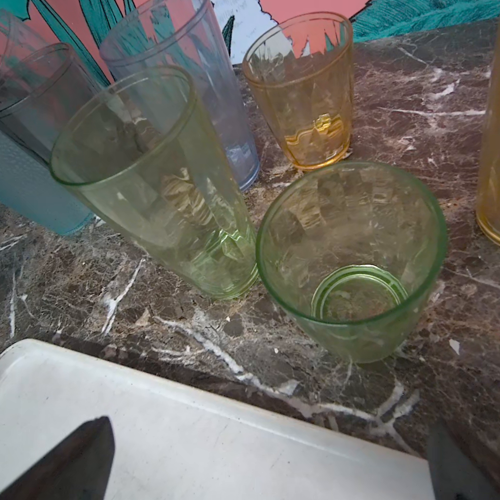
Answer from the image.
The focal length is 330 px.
| Image-frame vertical shift to point the gripper at the tray seen at (189, 458) | down |
| end effector to the tray seen at (189, 458) axial (inches) | 2.6 |
| L/R of the tray seen at (189, 458) w.r.t. gripper | left |
